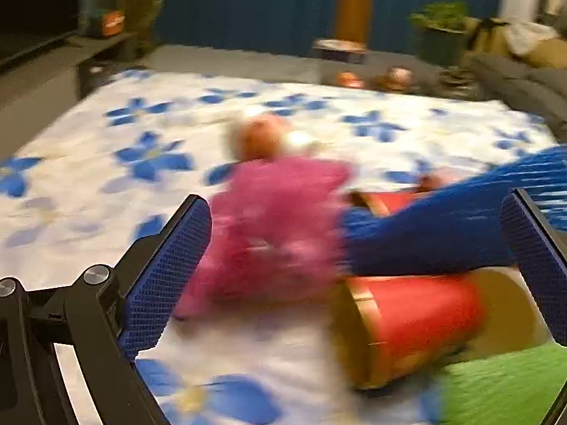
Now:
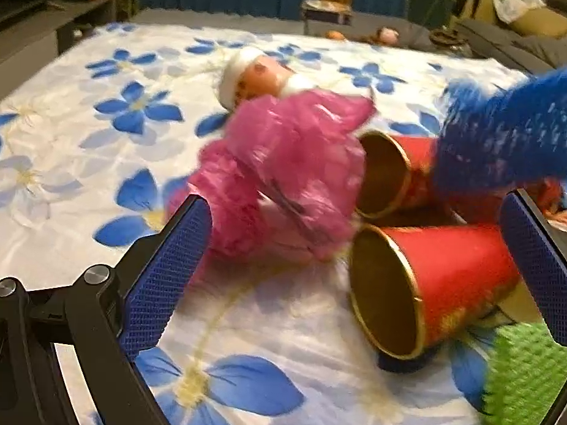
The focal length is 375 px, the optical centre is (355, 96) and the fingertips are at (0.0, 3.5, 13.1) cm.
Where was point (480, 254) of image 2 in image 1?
[443, 302]
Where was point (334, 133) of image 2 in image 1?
[319, 192]
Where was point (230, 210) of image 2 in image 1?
[228, 256]
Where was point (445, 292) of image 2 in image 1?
[407, 336]
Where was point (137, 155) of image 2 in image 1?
[151, 201]
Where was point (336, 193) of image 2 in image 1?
[322, 242]
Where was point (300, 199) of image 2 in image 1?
[289, 247]
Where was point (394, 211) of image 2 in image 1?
[374, 259]
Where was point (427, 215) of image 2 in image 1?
[408, 262]
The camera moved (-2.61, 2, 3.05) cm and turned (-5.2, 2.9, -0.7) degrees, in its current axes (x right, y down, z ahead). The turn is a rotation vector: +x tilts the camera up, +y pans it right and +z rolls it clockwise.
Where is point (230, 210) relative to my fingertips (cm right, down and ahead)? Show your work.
Match in image 1: (228, 256)
Lens distortion: too large to triangulate
Estimated depth: about 18.3 cm
Right of the camera: about -6.6 cm
Down from the camera: about 6.0 cm
From the fingertips = (right, down, depth) - fingertips = (-6.6, 6.0, 18.3) - (0.0, 3.5, 13.1) = (-6.6, 2.5, 5.2) cm
Between the fingers? no
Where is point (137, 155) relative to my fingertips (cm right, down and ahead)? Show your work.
Match in image 1: (151, 201)
Lens distortion: too large to triangulate
Estimated depth: about 27.3 cm
Right of the camera: about -18.4 cm
Down from the camera: about 4.9 cm
From the fingertips = (right, down, depth) - fingertips = (-18.4, 4.9, 27.3) - (0.0, 3.5, 13.1) = (-18.4, 1.4, 14.2) cm
Between the fingers? no
